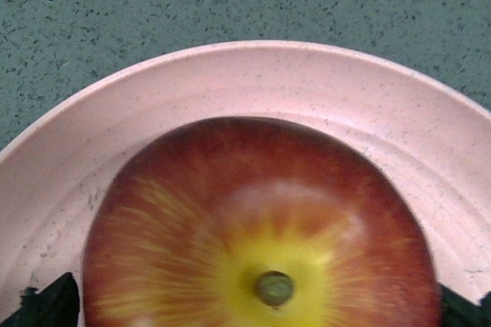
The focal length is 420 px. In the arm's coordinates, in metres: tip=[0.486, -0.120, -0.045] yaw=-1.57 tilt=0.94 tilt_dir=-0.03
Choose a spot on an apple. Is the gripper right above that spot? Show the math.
Apple: at (264, 290)
Where the gripper would land: (242, 288)
Gap right in the picture ≈ -0.001 m
Gap up in the picture ≈ -0.008 m
Picture right, in the arm's axes = (cos(yaw), sin(yaw)) = (cos(-1.57), sin(-1.57)) = (0.001, -1.000)
Picture up, in the arm's axes = (-sin(yaw), cos(yaw)) = (1.000, 0.001)
Move = gap right * picture right + gap up * picture up = -0.001 * (0.001, -1.000) + (-0.008) * (1.000, 0.001) = (-0.008, 0.001) m
Goal = tip + move = (0.486, -0.120) + (-0.008, 0.001) = (0.478, -0.119) m
Distance to move = sqrt((-0.008)^2 + 0.001^2) = 0.008 m
Lined up (within 0.02 m)? 0.008 < 0.02, so yes
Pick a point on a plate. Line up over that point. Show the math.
Plate: at (285, 80)
Where the gripper would land: (242, 288)
Gap right in the picture ≈ 0.018 m
Gap up in the picture ≈ 0.074 m
Picture right, in the arm's axes = (cos(yaw), sin(yaw)) = (cos(-1.57), sin(-1.57)) = (0.001, -1.000)
Picture up, in the arm's axes = (-sin(yaw), cos(yaw)) = (1.000, 0.001)
Move = gap right * picture right + gap up * picture up = 0.018 * (0.001, -1.000) + 0.074 * (1.000, 0.001) = (0.074, -0.018) m
Goal = tip + move = (0.486, -0.120) + (0.074, -0.018) = (0.560, -0.138) m
Distance to move = sqrt(0.074^2 + (-0.018)^2) = 0.076 m
Lined up before moving (within 0.02 m)? 0.076 >= 0.02, so no
